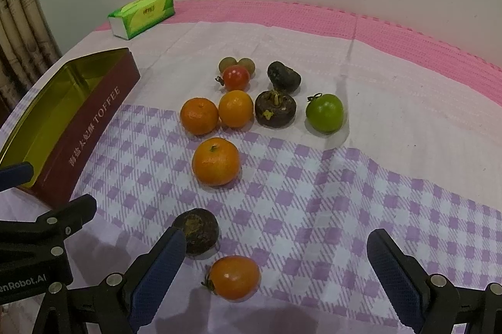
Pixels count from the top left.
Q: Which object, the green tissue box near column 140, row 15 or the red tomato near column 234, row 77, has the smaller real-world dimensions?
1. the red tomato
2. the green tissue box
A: 1.
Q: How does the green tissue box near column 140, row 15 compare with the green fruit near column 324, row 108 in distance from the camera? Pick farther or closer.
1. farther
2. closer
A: 1.
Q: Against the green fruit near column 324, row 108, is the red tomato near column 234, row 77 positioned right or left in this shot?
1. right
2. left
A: 2.
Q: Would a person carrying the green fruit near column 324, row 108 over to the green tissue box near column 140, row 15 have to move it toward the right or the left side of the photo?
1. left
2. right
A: 1.
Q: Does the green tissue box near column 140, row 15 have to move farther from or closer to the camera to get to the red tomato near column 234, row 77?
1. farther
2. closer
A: 2.
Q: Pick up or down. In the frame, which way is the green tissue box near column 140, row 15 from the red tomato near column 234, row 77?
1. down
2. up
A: 2.
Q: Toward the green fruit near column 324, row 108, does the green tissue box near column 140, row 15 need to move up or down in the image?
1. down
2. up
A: 1.
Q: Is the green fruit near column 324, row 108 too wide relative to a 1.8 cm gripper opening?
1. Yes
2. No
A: 1.
